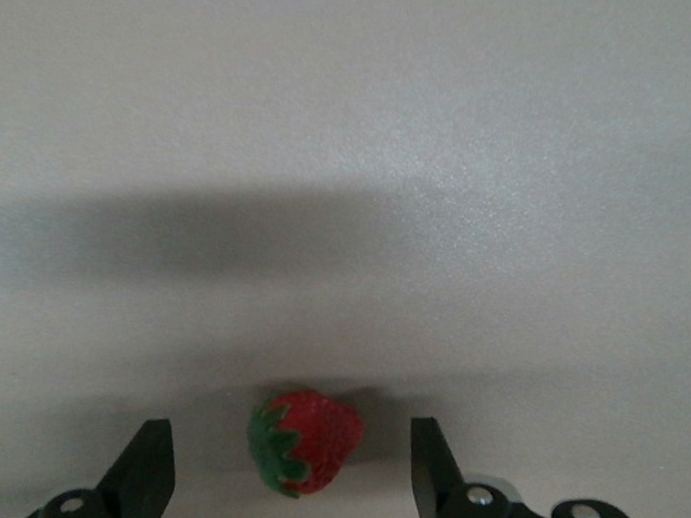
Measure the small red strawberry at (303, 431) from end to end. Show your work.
Actual size ≈ 3.1 cm
Edge pixels: (275, 489), (322, 395)
Size in pixels = sqrt((322 - 275)^2 + (489 - 395)^2) = 105 px
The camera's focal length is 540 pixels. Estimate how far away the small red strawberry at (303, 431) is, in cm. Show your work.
Distance from the camera = focal length * actual size / size in pixels = 540 * 3.1 / 105 = 15.9 cm
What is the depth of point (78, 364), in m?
0.175
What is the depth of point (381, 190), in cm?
17.1
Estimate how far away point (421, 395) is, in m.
0.175
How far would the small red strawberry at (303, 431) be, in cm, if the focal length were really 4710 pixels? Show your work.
Distance from the camera = focal length * actual size / size in pixels = 4710 * 3.1 / 105 = 139.1 cm
